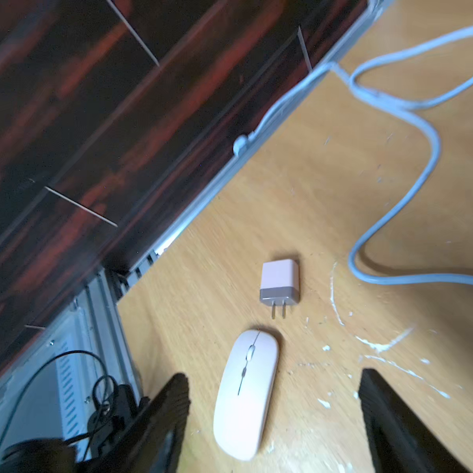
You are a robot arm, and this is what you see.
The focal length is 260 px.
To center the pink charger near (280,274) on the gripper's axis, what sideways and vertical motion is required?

To line the gripper up with the pink charger near (280,274) in its own frame, it should move 0.8cm to the right and 8.3cm down.

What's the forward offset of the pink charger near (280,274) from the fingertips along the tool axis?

For the fingertips to be even with the pink charger near (280,274), the arm must advance 18.6cm.

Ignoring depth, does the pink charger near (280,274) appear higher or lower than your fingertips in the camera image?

The pink charger near (280,274) is higher in the camera image.

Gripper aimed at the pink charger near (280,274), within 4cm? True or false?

false

